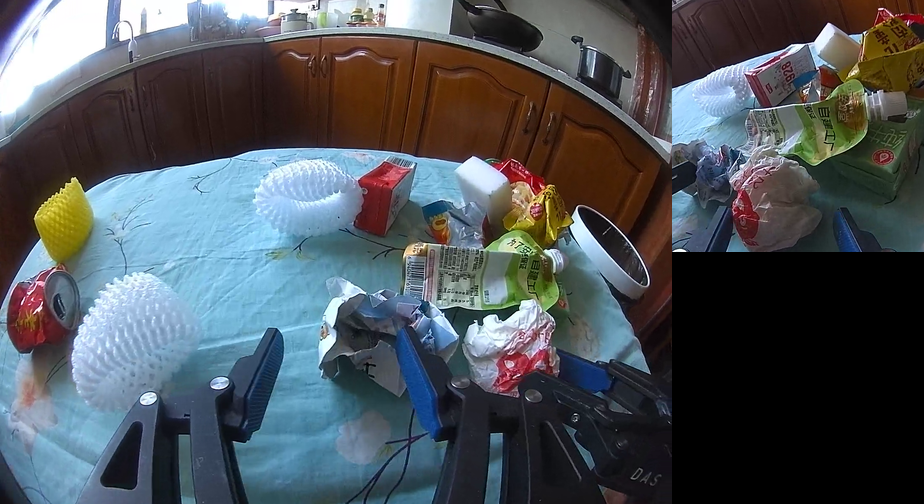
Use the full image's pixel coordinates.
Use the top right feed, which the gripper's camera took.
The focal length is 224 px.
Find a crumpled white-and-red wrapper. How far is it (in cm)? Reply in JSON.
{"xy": [773, 205], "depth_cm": 10.6}
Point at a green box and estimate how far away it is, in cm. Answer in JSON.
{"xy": [885, 155], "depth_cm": 11.5}
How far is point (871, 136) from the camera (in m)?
0.13
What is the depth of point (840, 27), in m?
1.00
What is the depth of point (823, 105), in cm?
13.5
